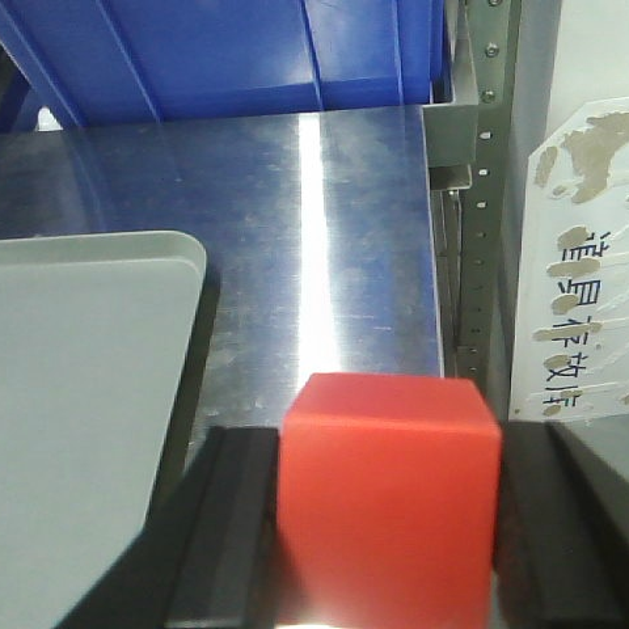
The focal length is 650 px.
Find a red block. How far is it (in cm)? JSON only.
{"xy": [387, 506], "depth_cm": 9.3}
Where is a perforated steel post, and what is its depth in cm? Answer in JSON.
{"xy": [486, 197], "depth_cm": 75.5}
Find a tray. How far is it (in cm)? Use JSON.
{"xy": [68, 392], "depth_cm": 35.3}
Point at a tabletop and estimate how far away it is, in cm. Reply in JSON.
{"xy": [317, 249], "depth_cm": 41.1}
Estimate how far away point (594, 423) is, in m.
1.20
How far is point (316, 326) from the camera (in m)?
0.37
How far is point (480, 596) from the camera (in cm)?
9.6
